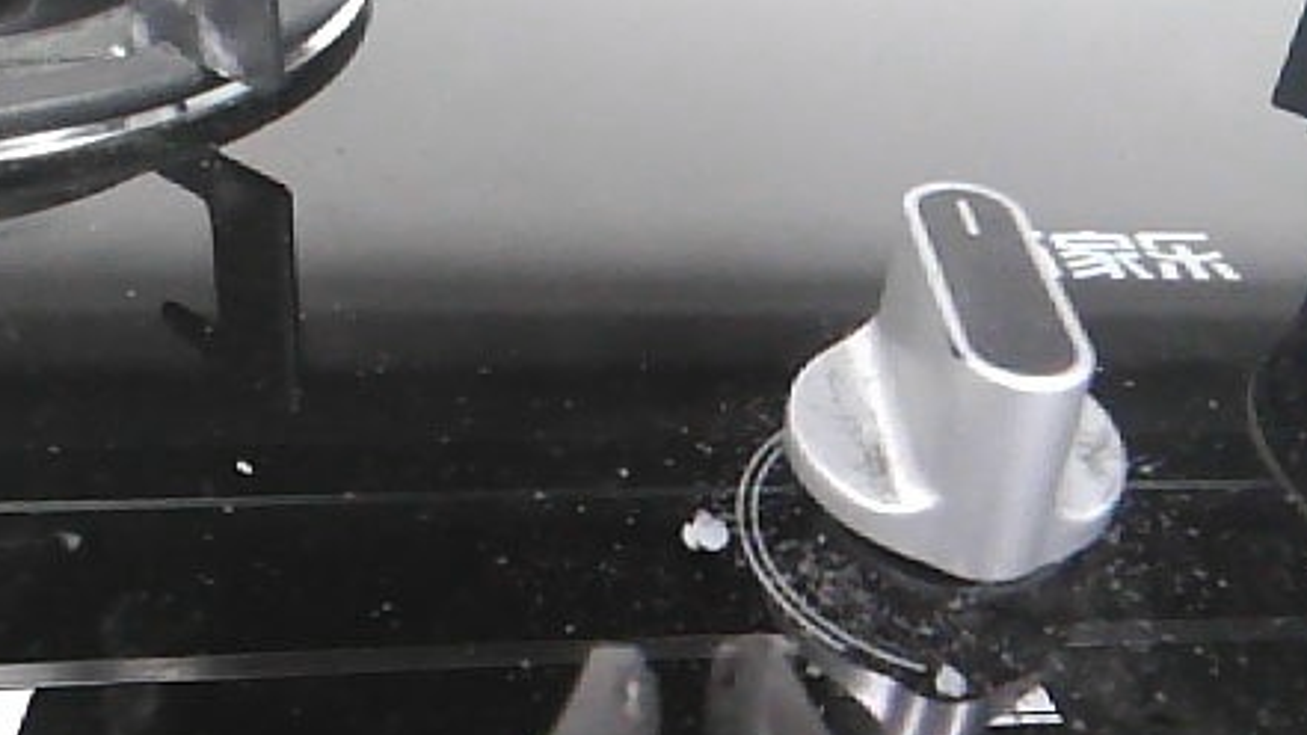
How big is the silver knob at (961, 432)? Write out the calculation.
Physical span ≈ 3.6 cm
Edges: (893, 546), (1053, 280)
Span in pixels = sqrt((1053 - 893)^2 + (546 - 280)^2) = 310 px
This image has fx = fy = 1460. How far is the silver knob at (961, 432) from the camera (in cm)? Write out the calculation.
Distance = focal length * physical span / span in pixels = 1460 * 3.6 / 310 = 17.0 cm
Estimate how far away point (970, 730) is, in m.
0.164
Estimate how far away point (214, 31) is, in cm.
25.1
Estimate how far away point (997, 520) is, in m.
0.163
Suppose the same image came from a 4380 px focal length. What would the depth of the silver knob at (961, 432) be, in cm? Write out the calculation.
Distance = focal length * physical span / span in pixels = 4380 * 3.6 / 310 = 50.9 cm
